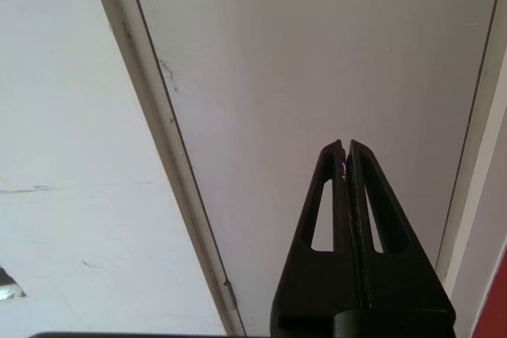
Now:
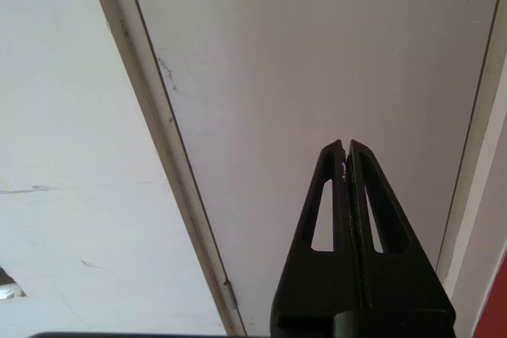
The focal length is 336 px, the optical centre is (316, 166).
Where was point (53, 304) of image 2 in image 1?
[54, 305]
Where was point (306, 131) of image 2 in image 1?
[306, 132]
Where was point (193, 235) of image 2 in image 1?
[194, 235]
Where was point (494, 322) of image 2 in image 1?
[493, 322]
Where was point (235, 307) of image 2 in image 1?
[235, 307]
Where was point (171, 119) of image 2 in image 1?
[172, 120]
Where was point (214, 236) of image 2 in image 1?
[214, 236]
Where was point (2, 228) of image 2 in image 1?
[3, 228]
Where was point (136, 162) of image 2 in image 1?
[137, 162]
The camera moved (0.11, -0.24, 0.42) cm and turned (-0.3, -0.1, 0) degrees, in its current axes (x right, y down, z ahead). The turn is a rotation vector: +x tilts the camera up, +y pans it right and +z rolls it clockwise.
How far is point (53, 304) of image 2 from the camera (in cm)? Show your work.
In image 1: (54, 305)
Lens distortion: small
With the camera's turn undone = (54, 305) rotated by (0.3, 0.1, 0) degrees = (56, 303)
Shift in x = 56 - 53 = 3 px, too small to triangulate
Estimated depth ~ 76.1 cm
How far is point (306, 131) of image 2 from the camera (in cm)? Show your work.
In image 1: (306, 132)
Lens distortion: small
With the camera's turn undone = (306, 132) rotated by (0.3, 0.1, 0) degrees = (307, 130)
Shift in x = 307 - 306 = 1 px, too small to triangulate
Estimated depth ~ 58.4 cm
